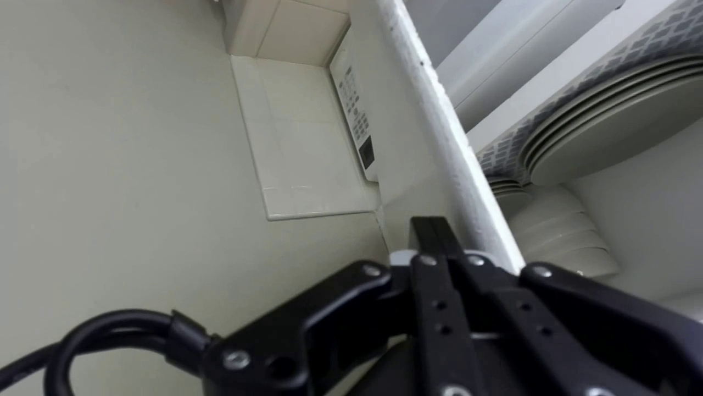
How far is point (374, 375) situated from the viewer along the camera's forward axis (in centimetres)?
8.5

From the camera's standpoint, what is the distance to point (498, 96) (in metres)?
0.603

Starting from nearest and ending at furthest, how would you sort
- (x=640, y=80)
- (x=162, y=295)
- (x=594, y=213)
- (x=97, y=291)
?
(x=640, y=80)
(x=97, y=291)
(x=162, y=295)
(x=594, y=213)

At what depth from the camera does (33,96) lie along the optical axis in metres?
0.571

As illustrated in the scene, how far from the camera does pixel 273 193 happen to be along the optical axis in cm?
70.2

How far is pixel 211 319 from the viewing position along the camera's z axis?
560 mm

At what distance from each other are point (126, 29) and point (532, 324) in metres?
0.812

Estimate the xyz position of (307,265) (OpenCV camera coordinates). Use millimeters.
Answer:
(-79, 111, 675)

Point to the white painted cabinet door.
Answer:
(422, 138)

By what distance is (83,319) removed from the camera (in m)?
0.486

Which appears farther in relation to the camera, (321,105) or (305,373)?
(321,105)

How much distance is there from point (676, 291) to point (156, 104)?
3.040 ft

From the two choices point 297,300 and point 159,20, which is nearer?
point 297,300

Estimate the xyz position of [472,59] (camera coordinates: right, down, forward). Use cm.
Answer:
(16.2, -19.3, 55.5)

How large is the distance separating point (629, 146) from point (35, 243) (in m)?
0.804

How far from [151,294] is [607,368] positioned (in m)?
0.567

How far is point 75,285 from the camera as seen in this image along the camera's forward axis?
498mm

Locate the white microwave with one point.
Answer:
(353, 108)

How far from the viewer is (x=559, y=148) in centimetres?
52.3
